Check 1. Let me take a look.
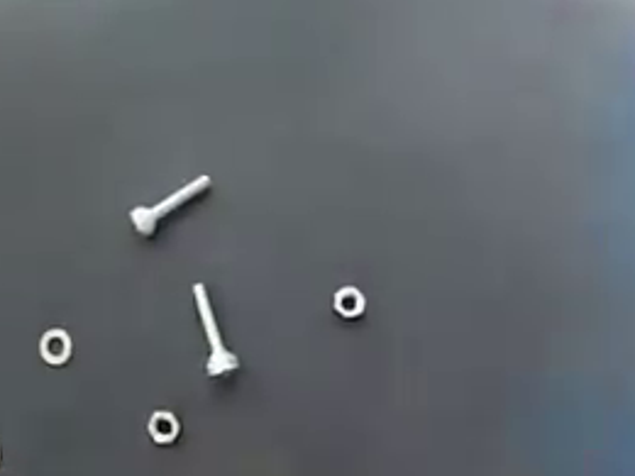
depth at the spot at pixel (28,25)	0.161 metres
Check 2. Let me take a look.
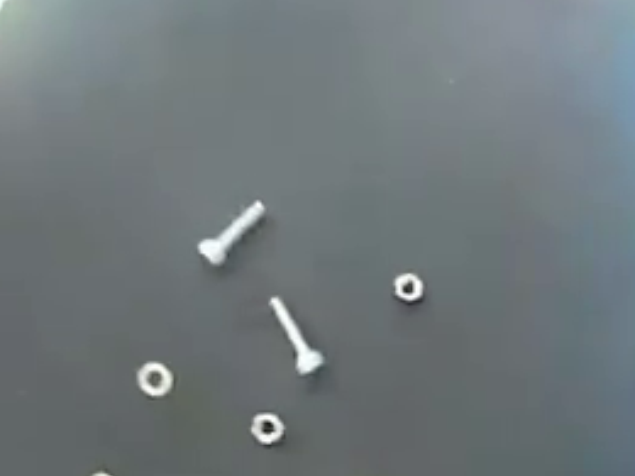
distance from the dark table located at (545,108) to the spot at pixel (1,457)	0.235 metres
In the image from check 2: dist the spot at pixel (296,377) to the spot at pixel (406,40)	0.135 metres
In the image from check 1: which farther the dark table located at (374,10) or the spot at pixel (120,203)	The dark table located at (374,10)
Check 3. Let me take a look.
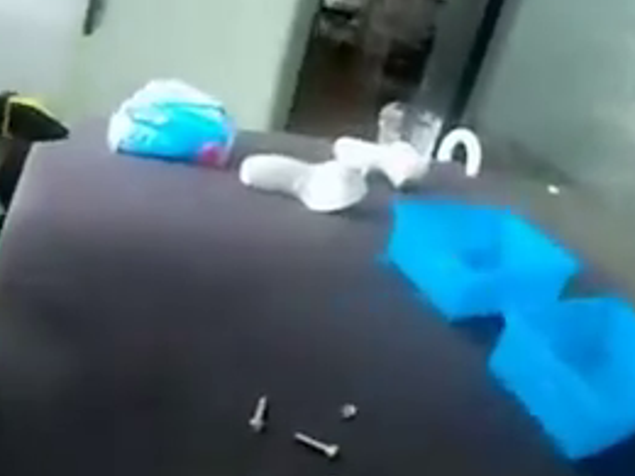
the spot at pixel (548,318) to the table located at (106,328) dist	0.329 metres
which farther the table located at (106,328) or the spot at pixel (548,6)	The spot at pixel (548,6)
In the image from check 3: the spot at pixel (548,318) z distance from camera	0.379 metres
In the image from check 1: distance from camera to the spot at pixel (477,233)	0.152 metres
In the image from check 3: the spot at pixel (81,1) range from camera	1.467 metres
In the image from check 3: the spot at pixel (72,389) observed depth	0.265 metres
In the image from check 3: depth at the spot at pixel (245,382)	0.309 metres
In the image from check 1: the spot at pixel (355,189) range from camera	0.152 metres
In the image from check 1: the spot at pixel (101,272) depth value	0.136 metres
